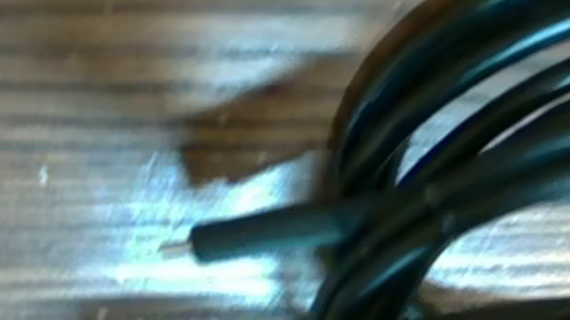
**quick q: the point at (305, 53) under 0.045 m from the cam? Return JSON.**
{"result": false}

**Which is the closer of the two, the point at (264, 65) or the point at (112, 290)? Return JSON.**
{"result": "point at (264, 65)"}

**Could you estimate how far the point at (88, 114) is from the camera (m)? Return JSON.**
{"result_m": 0.104}

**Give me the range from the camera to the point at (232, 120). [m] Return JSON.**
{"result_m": 0.105}

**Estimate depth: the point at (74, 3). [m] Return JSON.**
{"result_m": 0.095}

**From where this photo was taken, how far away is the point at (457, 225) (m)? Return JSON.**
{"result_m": 0.096}

